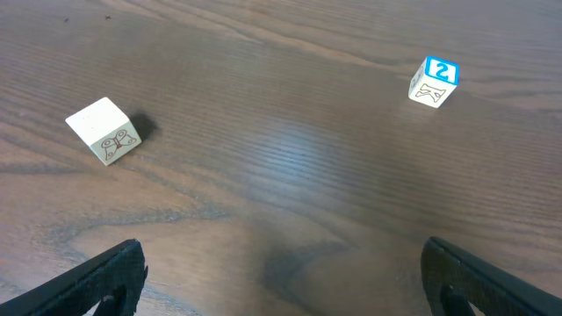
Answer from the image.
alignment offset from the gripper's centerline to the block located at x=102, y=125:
11.9cm to the left; 1.1cm up
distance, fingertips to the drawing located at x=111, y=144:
16.0cm
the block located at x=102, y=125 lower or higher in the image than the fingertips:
higher
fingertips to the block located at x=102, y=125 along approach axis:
10.9cm
